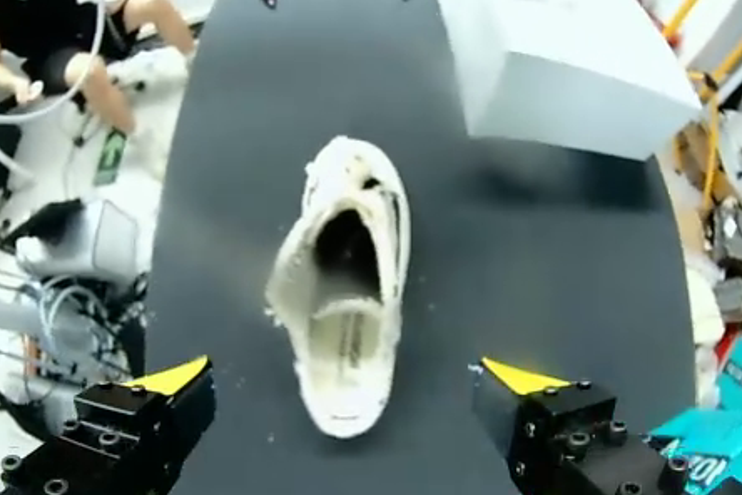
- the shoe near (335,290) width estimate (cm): 9.2
